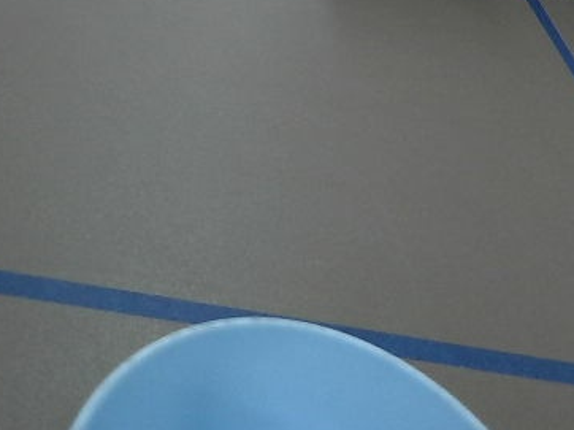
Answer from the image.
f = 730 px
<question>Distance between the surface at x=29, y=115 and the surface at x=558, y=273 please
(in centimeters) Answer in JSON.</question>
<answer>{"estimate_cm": 23.8}</answer>
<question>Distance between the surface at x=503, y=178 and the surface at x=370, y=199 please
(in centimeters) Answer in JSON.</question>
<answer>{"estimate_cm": 8.2}</answer>
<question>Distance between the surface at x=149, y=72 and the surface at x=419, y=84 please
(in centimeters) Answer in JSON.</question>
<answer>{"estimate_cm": 16.0}</answer>
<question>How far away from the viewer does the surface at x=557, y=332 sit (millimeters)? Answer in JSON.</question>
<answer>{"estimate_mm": 298}</answer>
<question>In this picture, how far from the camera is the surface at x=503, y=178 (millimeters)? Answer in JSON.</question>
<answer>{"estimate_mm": 374}</answer>
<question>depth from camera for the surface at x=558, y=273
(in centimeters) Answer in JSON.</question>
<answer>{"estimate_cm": 32.7}</answer>
